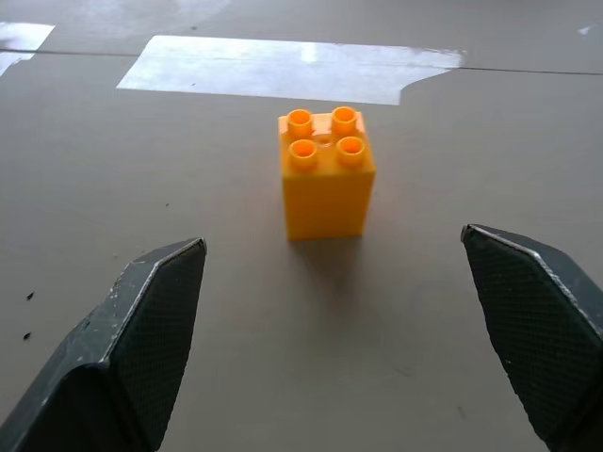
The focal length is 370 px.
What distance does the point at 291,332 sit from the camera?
0.392 ft

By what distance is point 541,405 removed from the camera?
67 mm

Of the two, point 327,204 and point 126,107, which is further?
point 126,107

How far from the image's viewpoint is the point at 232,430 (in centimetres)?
9.2

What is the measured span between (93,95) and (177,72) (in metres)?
0.048

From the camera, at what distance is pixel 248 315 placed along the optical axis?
122mm

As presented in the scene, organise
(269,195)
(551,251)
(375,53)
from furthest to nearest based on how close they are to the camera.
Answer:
(375,53) > (269,195) > (551,251)

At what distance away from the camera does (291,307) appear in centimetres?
12.5

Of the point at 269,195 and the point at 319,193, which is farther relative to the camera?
the point at 269,195

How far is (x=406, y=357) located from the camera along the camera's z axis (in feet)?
0.367

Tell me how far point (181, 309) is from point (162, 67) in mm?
188

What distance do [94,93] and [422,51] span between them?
0.626 ft

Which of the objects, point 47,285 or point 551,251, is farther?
point 47,285

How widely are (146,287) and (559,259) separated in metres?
0.078

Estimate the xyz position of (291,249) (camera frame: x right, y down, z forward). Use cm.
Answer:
(-0.4, 0.8, 14.0)

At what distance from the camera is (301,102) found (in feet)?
0.640

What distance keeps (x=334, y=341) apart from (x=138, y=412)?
2.66 inches

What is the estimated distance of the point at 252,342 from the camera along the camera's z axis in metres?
0.116

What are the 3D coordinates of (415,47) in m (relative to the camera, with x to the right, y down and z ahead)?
(0.069, -0.109, 0.223)

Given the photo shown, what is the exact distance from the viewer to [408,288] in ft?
0.418

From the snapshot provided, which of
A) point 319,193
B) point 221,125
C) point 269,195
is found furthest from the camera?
point 221,125

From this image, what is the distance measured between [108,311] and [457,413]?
0.286 feet

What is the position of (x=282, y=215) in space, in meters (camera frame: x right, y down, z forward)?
(-0.008, -0.005, 0.149)
